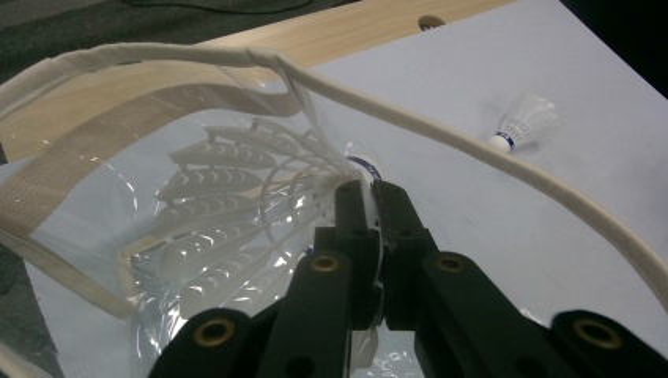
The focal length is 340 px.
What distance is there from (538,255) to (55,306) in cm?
44.5

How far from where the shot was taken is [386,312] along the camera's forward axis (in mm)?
81

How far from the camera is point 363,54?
42.8 centimetres

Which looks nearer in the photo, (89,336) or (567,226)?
(89,336)

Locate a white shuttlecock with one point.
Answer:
(244, 207)

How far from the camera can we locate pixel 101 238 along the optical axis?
28.1cm

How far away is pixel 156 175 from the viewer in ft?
1.026

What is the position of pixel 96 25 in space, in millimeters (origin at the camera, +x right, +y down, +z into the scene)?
(-810, -556, 1154)

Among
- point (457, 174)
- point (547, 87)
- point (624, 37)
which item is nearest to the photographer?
point (457, 174)

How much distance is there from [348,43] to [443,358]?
458mm

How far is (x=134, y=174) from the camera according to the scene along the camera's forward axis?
309 millimetres

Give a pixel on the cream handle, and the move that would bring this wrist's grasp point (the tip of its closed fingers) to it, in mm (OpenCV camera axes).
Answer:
(475, 150), offset (49, -23, 28)

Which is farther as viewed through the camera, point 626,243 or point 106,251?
point 106,251

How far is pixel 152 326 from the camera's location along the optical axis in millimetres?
265

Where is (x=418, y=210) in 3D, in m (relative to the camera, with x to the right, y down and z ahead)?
(0.087, 0.022, 0.357)

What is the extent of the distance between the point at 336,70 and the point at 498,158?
1.006 feet

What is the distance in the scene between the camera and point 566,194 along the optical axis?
13.3 cm

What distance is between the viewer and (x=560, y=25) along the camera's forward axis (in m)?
0.545

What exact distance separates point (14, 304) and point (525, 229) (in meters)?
0.469
